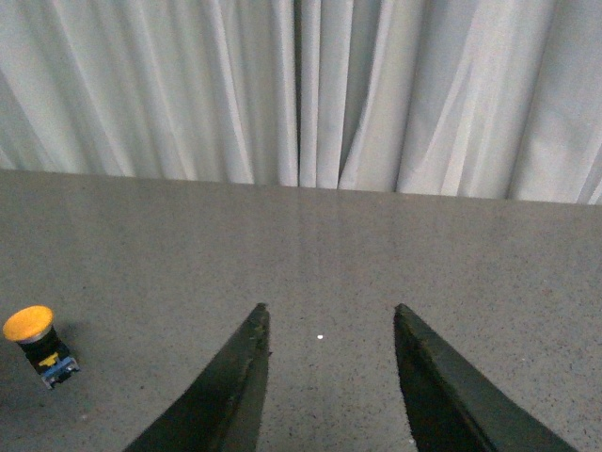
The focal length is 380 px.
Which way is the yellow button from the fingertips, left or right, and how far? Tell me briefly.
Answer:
About 247 mm to the left.
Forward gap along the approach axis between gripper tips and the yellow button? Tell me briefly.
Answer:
Around 166 mm forward.
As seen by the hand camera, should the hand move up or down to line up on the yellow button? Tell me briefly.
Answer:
Go down to aim at the yellow button.
